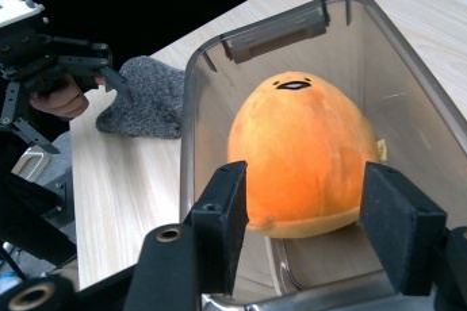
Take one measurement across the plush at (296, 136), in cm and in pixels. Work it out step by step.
Real size ≈ 13.3 cm
Endpoints: (278, 74), (326, 232)
Size in pixels = √((326 - 278)² + (232 - 74)²) = 165 px
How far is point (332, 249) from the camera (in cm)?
26.5
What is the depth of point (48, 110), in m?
0.36
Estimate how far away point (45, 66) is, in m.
0.32
